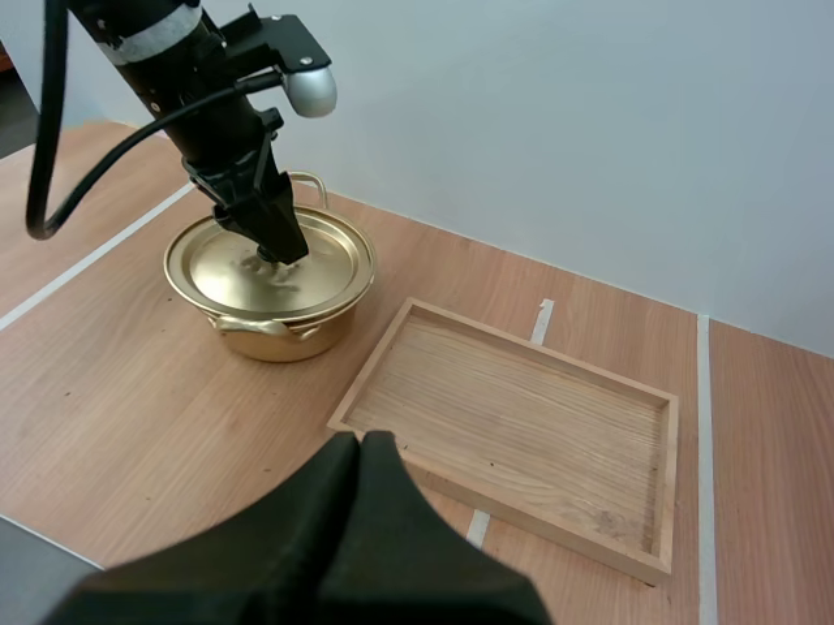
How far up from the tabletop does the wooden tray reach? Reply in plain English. The wooden tray stands 2.4 cm high.
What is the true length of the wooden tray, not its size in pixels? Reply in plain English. The longest measurement of the wooden tray is around 26.0 cm.
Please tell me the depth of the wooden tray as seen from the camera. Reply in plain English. From the lens, the wooden tray is about 40.5 cm away.
